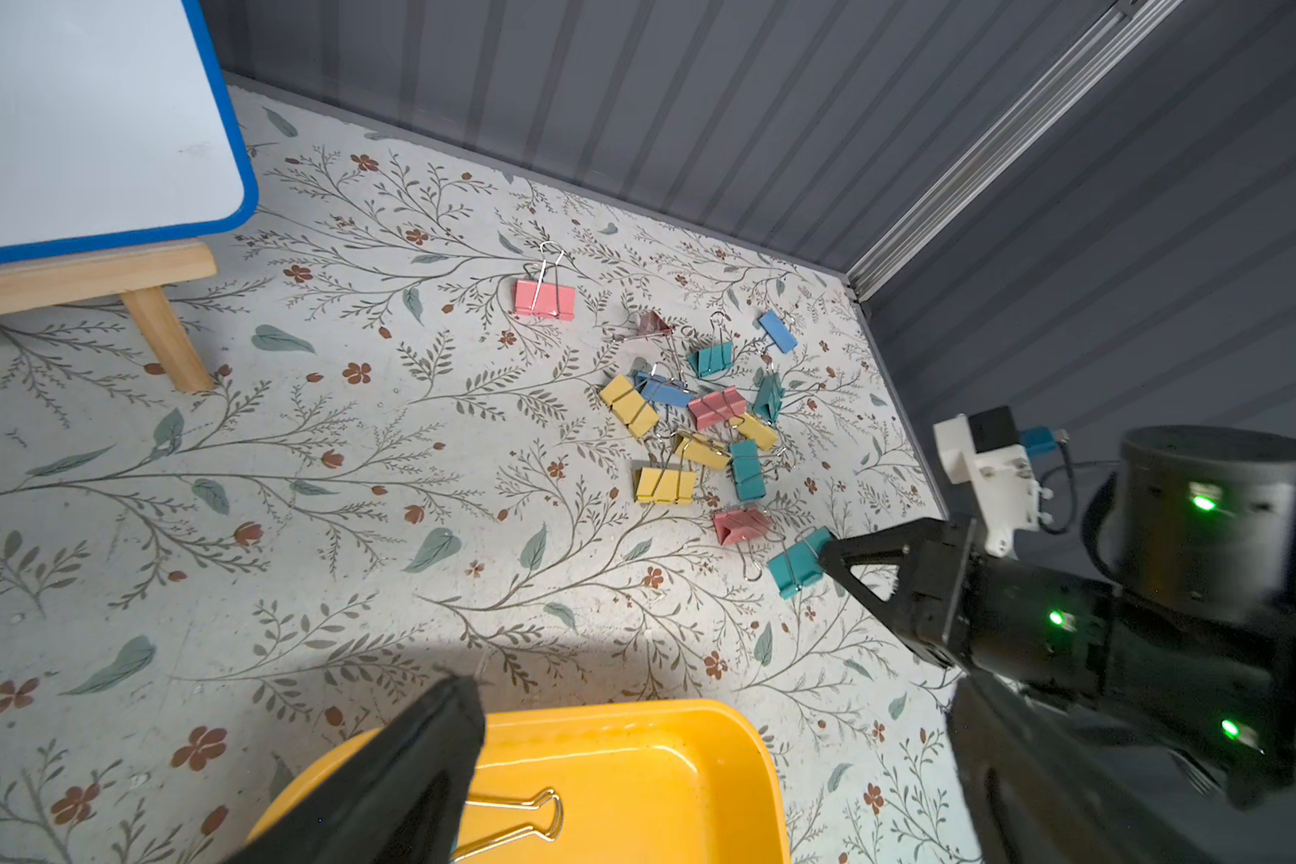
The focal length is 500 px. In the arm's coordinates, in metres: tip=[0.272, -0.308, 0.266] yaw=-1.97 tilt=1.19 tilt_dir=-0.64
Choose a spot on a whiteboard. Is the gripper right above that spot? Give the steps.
Whiteboard: at (122, 163)
Going straight down, the gripper lands at: (467, 783)
Error right in the picture ≈ -0.215 m
Error up in the picture ≈ 0.194 m
Picture right, in the arm's axes = (cos(yaw), sin(yaw)) = (cos(-1.97), sin(-1.97)) = (-0.389, -0.921)
Picture up, in the arm's axes = (-sin(yaw), cos(yaw)) = (0.921, -0.389)
Move = error right × picture right + error up × picture up = -0.215 × (-0.389, -0.921) + 0.194 × (0.921, -0.389) = (0.262, 0.123) m
Target = tip + move = (0.272, -0.308) + (0.262, 0.123) = (0.534, -0.185) m
Length of the move = √(0.262² + 0.123²) = 0.289 m
Lined up (within 0.02 m)? 0.289 ≥ 0.02, so no
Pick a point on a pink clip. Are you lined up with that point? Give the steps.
Pink clip: at (742, 524)
Going straight down, the gripper lands at: (467, 783)
Error right in the picture ≈ 0.175 m
Error up in the picture ≈ 0.180 m
Picture right, in the arm's axes = (cos(yaw), sin(yaw)) = (cos(-1.97), sin(-1.97)) = (-0.389, -0.921)
Picture up, in the arm's axes = (-sin(yaw), cos(yaw)) = (0.921, -0.389)
Move = error right × picture right + error up × picture up = 0.175 × (-0.389, -0.921) + 0.180 × (0.921, -0.389) = (0.098, -0.231) m
Target = tip + move = (0.272, -0.308) + (0.098, -0.231) = (0.370, -0.539) m
Length of the move = √(0.098² + (-0.231)²) = 0.251 m
Lined up (within 0.02 m)? 0.251 ≥ 0.02, so no
